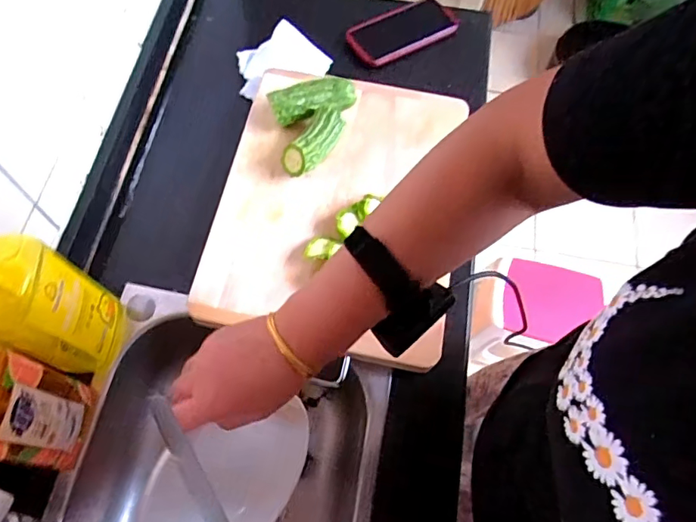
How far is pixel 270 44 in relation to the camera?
770mm

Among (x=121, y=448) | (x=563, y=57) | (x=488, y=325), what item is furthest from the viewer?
(x=563, y=57)

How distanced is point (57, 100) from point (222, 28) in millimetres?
314

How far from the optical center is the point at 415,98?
29.36 inches

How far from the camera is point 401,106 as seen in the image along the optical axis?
74.2 centimetres

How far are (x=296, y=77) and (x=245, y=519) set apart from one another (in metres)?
0.61

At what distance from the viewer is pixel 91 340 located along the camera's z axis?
508 millimetres

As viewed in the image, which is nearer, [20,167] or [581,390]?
[581,390]

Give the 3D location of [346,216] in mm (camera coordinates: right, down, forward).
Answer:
(-3, -53, 612)

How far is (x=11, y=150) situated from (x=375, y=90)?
19.40 inches

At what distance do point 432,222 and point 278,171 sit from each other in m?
0.36

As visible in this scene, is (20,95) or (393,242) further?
(20,95)

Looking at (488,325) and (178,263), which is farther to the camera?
(488,325)

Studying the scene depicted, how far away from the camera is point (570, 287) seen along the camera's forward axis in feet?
4.19

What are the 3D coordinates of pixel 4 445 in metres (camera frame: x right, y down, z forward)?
(-0.297, 0.160, 0.397)

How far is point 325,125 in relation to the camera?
2.122 ft

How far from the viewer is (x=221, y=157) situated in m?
0.75

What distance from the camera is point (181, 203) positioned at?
0.72 meters

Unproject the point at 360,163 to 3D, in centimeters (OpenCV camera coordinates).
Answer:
(1.5, -13.5, 70.4)

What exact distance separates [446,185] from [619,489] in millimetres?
208

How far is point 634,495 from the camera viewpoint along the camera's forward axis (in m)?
0.22

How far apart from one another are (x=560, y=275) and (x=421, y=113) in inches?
28.69

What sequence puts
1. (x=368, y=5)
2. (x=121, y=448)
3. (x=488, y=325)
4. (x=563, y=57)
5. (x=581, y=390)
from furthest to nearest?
(x=563, y=57) → (x=488, y=325) → (x=368, y=5) → (x=121, y=448) → (x=581, y=390)
